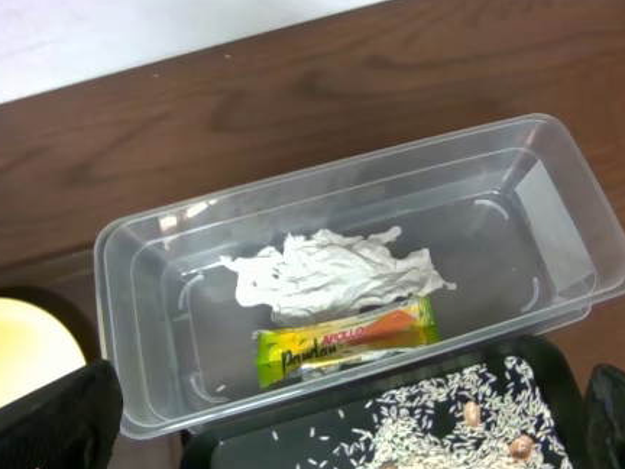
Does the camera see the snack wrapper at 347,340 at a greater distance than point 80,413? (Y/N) Y
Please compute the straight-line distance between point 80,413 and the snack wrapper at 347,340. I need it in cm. I get 27.2 cm.
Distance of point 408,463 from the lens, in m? Its depth is about 0.334 m.
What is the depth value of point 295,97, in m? It's 0.461 m away.
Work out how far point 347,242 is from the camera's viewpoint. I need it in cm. Its depth is about 37.5 cm.
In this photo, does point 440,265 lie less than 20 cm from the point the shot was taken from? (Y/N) N
